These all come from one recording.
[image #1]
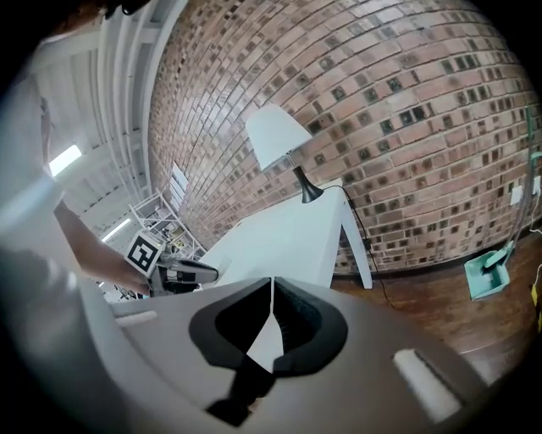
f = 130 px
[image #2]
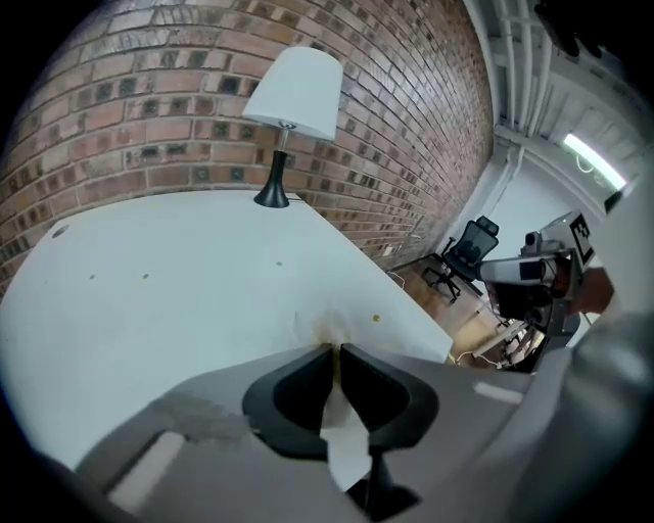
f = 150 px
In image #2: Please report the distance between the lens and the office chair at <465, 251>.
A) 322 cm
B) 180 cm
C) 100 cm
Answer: B)
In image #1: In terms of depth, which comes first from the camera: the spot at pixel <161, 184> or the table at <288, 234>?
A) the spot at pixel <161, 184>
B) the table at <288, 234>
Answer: B)
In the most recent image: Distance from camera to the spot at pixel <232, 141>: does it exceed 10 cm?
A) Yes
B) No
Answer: A)
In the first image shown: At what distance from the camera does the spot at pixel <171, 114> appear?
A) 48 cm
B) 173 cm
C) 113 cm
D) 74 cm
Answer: D)
